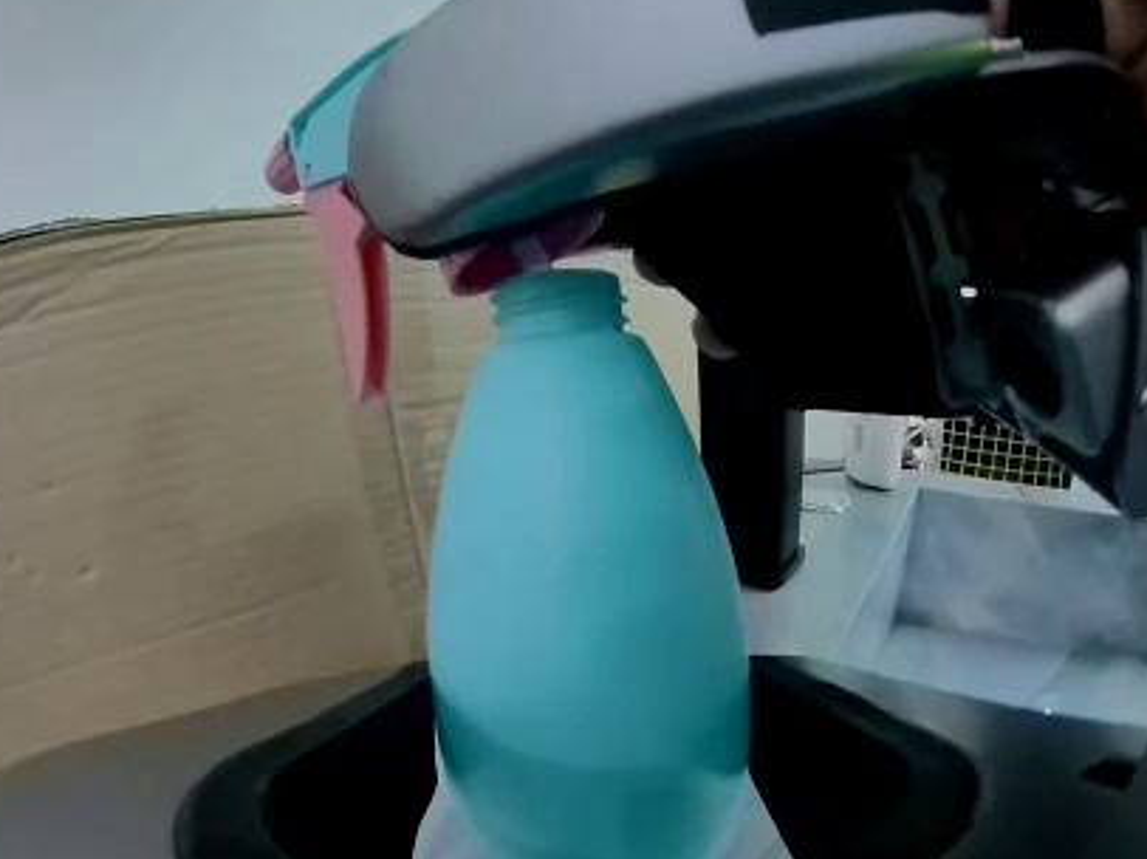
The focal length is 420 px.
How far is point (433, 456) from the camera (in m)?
0.195
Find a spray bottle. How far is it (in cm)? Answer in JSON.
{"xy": [586, 668], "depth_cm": 5.9}
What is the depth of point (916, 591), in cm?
34.4
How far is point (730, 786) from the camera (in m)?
0.068
